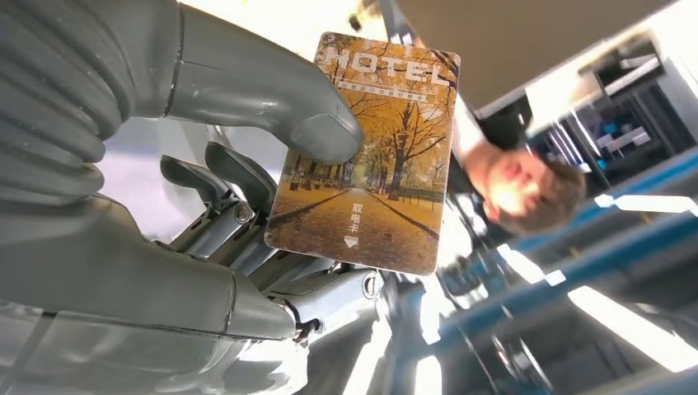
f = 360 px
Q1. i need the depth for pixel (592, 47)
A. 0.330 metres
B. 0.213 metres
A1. A

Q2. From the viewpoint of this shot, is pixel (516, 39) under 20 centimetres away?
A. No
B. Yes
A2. A

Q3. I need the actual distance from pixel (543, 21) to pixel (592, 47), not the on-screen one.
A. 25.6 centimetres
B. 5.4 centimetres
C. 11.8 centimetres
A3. B

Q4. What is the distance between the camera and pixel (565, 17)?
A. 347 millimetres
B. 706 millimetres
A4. A

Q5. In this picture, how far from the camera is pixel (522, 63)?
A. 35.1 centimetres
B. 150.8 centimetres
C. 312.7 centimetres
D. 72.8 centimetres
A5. A

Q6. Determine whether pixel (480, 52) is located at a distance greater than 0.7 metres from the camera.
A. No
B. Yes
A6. A

